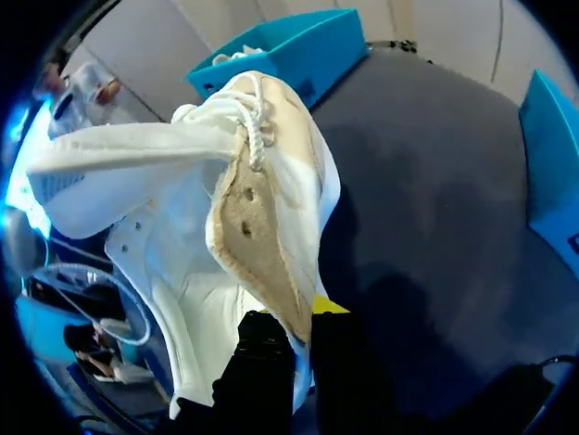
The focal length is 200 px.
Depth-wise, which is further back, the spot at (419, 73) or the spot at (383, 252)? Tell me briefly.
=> I think the spot at (419, 73).
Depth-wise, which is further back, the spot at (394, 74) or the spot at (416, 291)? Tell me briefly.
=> I think the spot at (394, 74).
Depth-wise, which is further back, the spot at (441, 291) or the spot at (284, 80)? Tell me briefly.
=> I think the spot at (284, 80).
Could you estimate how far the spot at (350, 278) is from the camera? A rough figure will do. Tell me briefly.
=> The depth is 20 centimeters.
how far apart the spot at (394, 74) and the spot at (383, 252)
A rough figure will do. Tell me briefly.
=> Approximately 37 centimeters.
